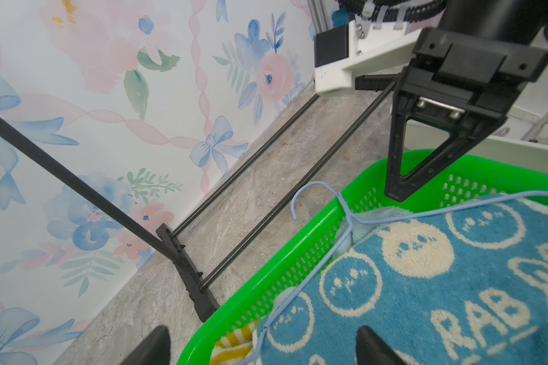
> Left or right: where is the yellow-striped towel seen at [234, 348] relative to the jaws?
Left.
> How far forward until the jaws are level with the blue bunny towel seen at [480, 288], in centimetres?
5.3 centimetres.
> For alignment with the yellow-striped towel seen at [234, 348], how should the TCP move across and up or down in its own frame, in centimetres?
3.3 centimetres left, 13.9 centimetres down.
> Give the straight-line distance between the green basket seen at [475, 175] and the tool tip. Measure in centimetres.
25.0 centimetres.
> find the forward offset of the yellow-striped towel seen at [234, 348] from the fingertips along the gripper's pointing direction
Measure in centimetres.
8.4 centimetres.
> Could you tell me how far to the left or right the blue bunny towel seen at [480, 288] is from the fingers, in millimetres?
142 millimetres right.
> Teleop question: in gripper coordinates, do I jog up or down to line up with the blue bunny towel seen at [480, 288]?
Down.
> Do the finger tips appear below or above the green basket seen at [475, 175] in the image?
Below.
